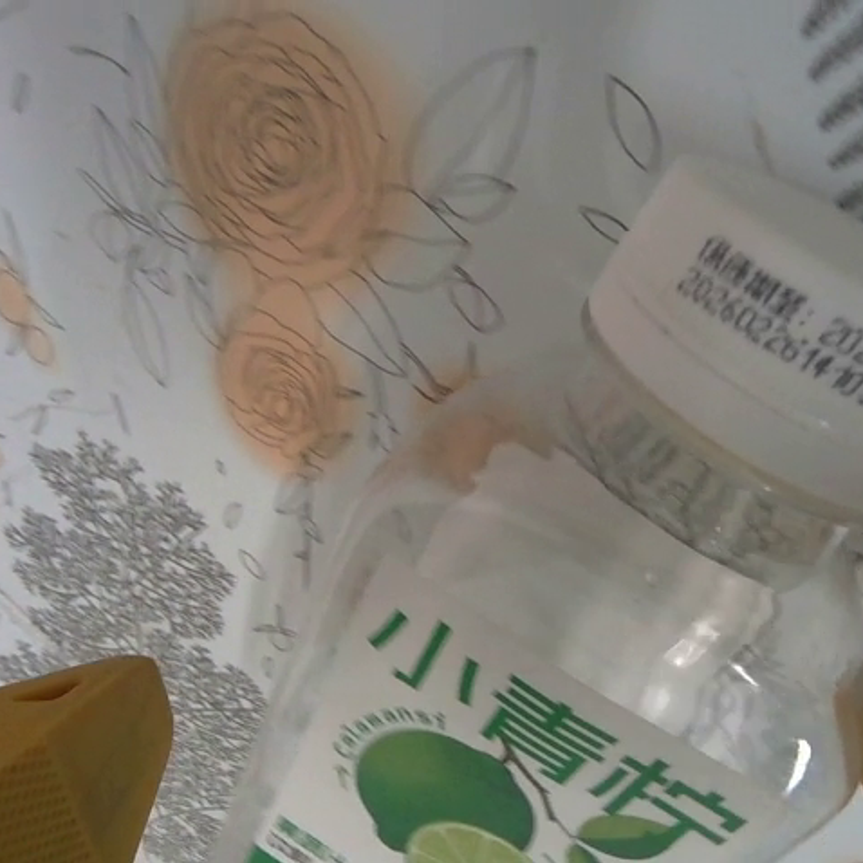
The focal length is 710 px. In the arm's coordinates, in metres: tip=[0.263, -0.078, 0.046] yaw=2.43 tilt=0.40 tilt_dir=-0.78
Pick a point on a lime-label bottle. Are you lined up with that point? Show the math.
Lime-label bottle: pixel (649, 596)
Going straight down, the gripper lands at: (509, 691)
Error right in the picture ≈ 0.016 m
Error up in the picture ≈ 0.019 m
Picture right, in the arm's axes = (cos(yaw), sin(yaw)) = (cos(2.43), sin(2.43)) = (-0.757, 0.653)
Picture up, in the arm's axes = (-sin(yaw), cos(yaw)) = (-0.653, -0.757)
Move = error right · picture right + error up · picture up = 0.016 · (-0.757, 0.653) + 0.019 · (-0.653, -0.757) = (-0.025, -0.004) m
Target = tip + move = (0.263, -0.078) + (-0.025, -0.004) = (0.238, -0.082) m
Distance to move = √((-0.025)² + (-0.004)²) = 0.025 m
Lined up (within 0.02 m)? 0.025 ≥ 0.02, so no
